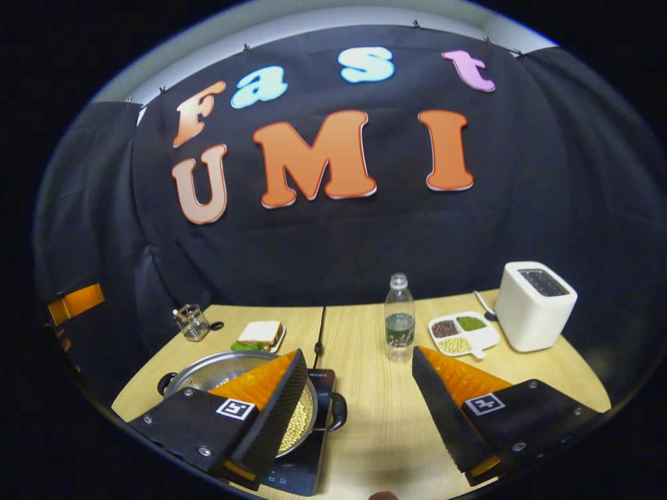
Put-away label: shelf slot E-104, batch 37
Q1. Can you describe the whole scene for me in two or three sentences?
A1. A light wooden table stands in front of a black curtain decorated with colourful letters. On it are a metal pot holding pale yellow beans or grains, a sandwich, a clear bottle, a white dish with sections and a white boxy appliance. Two dark gripper jaws with orange inner parts reach in from the bottom.

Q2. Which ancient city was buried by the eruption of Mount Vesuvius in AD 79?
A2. Pompeii was buried by that eruption.

Q3. Who is nearer to the camera, point (458,403) or point (508,351)?
A3. Looks like point (458,403).

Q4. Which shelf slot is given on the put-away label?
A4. E-104

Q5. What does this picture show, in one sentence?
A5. A fisheye view shows a two-jawed gripper over a wooden table with a pot, a sandwich, a bottle, a divided dish and a white appliance, in front of a dark curtain with big letters on it.

Q6. Is it point (366,214) or the wooden table seen at (381,417) that's closer to the camera?
A6. The closer one is the wooden table seen at (381,417).

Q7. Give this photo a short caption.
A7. Gripper above a kitchen-style tabletop

Q8. Can you tell me which is farther away, the white toaster seen at (536,305) or the plate seen at (281,341)?
A8. Looks like the plate.

